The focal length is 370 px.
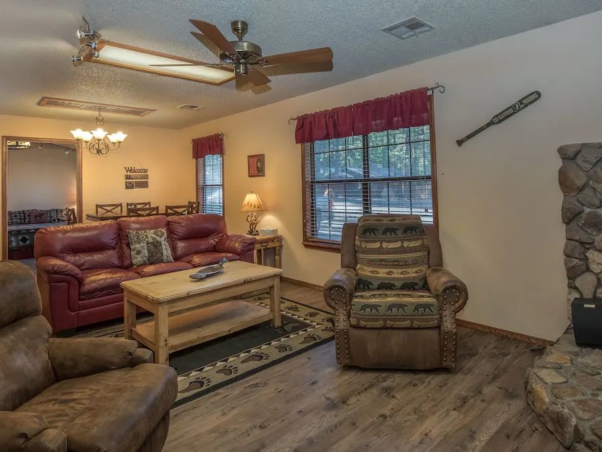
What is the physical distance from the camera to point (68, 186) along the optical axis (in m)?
9.26

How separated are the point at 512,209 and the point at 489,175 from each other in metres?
0.35

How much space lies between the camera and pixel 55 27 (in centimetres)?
282

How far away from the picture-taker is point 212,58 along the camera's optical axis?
3.61 m

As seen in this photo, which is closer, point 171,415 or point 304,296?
point 171,415

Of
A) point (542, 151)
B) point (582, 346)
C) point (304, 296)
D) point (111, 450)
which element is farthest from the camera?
point (304, 296)

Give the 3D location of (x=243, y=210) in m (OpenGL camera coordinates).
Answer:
(-0.82, 0.23, -5.31)

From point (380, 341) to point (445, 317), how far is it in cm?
48

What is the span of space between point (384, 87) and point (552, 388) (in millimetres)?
3110

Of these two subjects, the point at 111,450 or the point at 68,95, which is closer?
the point at 111,450

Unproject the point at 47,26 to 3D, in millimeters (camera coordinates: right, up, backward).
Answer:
(-1875, 1472, -2811)

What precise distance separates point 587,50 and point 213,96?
3.96 metres

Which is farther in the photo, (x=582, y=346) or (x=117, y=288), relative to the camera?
(x=117, y=288)

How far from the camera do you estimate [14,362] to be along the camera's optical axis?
1662 millimetres

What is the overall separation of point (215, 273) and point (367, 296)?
137 centimetres

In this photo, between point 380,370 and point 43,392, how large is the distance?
201 cm

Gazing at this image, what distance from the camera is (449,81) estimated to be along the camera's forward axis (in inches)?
136

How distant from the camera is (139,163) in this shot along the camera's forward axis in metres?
6.97

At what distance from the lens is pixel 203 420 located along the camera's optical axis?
2165mm

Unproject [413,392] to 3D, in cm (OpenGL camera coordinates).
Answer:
(73, -107, -238)

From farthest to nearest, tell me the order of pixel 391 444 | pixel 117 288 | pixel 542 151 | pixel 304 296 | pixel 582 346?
pixel 304 296 > pixel 117 288 > pixel 542 151 > pixel 582 346 > pixel 391 444

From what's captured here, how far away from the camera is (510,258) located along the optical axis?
3.16 metres

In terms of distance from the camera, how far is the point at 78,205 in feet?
20.9
